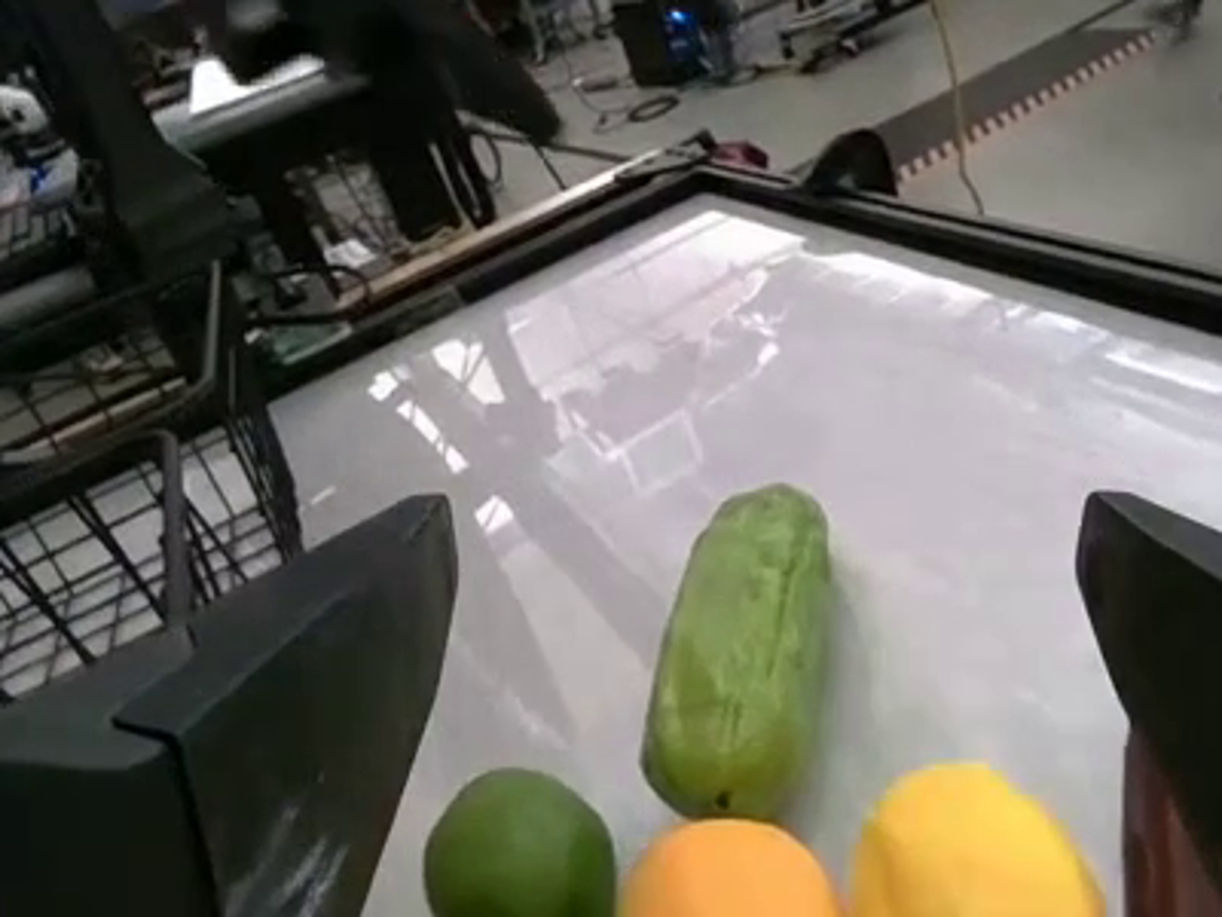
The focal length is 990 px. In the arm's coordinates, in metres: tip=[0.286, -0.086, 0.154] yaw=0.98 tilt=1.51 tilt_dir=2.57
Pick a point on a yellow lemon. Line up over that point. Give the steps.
Yellow lemon: pixel (966, 854)
Going straight down, the gripper lands: below the image
Error right in the image ≈ 0.012 m
Error up in the image ≈ 0.047 m
Image right, in the arm's axes = (cos(yaw), sin(yaw)) = (cos(0.98), sin(0.98)) = (0.557, 0.830)
Image up, in the arm's axes = (-sin(yaw), cos(yaw)) = (-0.830, 0.557)
Move = error right · image right + error up · image up = 0.012 · (0.557, 0.830) + 0.047 · (-0.830, 0.557) = (-0.032, 0.036) m
New position = tip + move = (0.286, -0.086) + (-0.032, 0.036) = (0.254, -0.050) m
Distance to move = √((-0.032)² + 0.036²) = 0.048 m
Lined up before the move (within 0.02 m)? 0.048 ≥ 0.02, so no
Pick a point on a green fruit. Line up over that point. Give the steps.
Green fruit: pixel (743, 652)
Going straight down, the gripper lands: below the image
Error right in the image ≈ -0.028 m
Error up in the image ≈ 0.119 m
Image right, in the arm's axes = (cos(yaw), sin(yaw)) = (cos(0.98), sin(0.98)) = (0.557, 0.830)
Image up, in the arm's axes = (-sin(yaw), cos(yaw)) = (-0.830, 0.557)
Move = error right · image right + error up · image up = -0.028 · (0.557, 0.830) + 0.119 · (-0.830, 0.557) = (-0.114, 0.043) m
New position = tip + move = (0.286, -0.086) + (-0.114, 0.043) = (0.172, -0.043) m
Distance to move = √((-0.114)² + 0.043²) = 0.122 m
Lined up before the move (within 0.02 m)? 0.122 ≥ 0.02, so no
